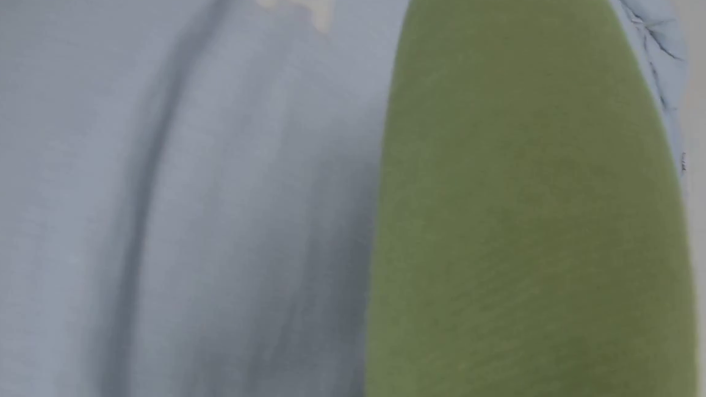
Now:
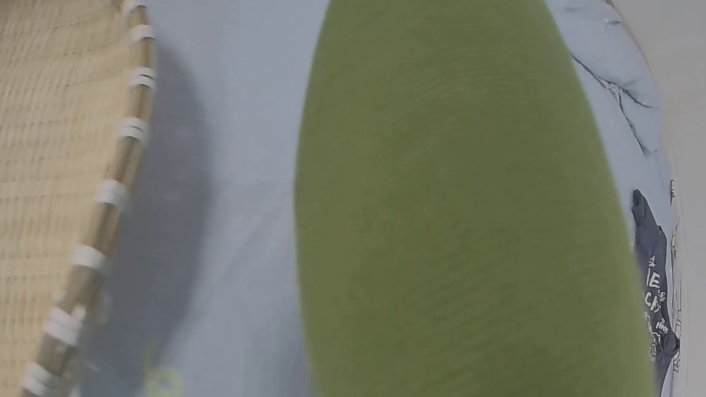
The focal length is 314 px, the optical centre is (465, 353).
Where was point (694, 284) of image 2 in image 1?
[698, 269]
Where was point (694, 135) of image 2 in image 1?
out of view
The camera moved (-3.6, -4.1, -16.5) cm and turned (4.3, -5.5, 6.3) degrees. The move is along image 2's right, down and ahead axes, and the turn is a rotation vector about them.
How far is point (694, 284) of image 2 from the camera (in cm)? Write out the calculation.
Match in image 1: (698, 269)
Lens distortion: too large to triangulate
Depth ≈ 89.7 cm
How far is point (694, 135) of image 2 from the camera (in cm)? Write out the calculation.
Match in image 1: out of view, so can't triangulate
Depth ≈ 89.0 cm
